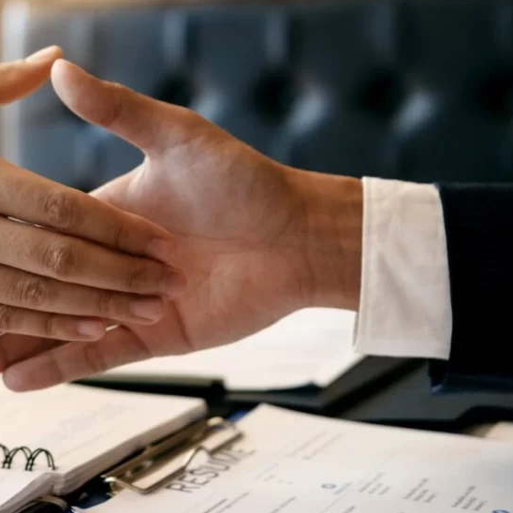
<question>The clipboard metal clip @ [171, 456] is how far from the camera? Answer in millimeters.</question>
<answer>About 667 millimeters from the camera.</answer>
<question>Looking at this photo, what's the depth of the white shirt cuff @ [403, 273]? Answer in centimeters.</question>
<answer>Approximately 70.7 centimeters.</answer>
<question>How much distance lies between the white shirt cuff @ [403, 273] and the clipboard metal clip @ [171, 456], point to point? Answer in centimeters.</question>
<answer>Approximately 14.6 centimeters.</answer>
